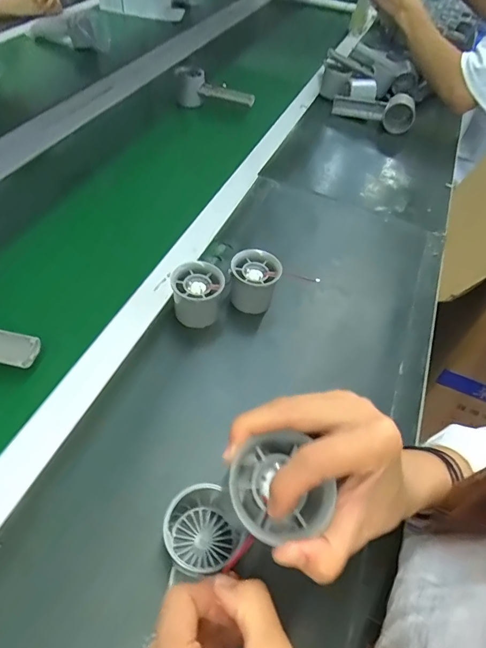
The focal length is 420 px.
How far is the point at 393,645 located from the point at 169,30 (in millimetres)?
1512

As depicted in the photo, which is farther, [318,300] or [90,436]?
[318,300]

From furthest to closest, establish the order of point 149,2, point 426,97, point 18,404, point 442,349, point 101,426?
point 149,2 > point 426,97 > point 18,404 > point 442,349 > point 101,426

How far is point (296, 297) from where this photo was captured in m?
0.503

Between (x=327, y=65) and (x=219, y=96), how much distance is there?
266mm

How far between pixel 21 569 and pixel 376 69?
1.061 m

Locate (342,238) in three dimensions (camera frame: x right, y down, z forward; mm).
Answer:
(148, -128, 628)

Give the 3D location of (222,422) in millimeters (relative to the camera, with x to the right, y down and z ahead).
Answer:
(-22, 110, 467)

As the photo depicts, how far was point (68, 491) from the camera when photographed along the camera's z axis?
1.397ft

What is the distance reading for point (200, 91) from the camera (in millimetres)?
825

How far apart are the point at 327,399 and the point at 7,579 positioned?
1.134ft

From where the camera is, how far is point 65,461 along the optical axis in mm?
433

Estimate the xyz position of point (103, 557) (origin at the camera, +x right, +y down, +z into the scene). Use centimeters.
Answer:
(-13.7, 22.9, 41.2)

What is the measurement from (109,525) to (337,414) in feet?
1.045

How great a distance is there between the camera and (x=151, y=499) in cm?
44.5

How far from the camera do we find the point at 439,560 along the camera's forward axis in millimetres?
239

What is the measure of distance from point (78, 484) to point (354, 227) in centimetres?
51.4

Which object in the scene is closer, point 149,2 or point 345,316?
point 345,316

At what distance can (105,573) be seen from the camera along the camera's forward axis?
1.334ft

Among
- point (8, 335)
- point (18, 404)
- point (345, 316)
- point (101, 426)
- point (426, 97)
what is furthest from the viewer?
point (426, 97)

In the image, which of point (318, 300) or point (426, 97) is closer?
point (318, 300)

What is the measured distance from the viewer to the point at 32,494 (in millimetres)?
411

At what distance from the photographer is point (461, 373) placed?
592mm
